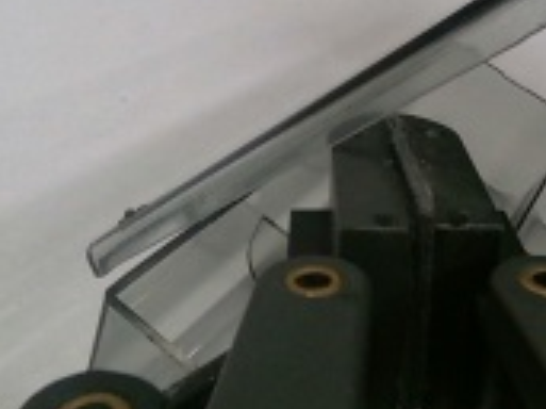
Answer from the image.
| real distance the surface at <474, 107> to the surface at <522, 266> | 19.7 cm |
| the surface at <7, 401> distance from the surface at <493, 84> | 18.9 cm |
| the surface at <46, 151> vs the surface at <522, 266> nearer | The surface at <522, 266> |
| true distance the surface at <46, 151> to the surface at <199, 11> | 11.4 cm |
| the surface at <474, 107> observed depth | 26.0 cm |
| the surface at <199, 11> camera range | 29.9 cm |
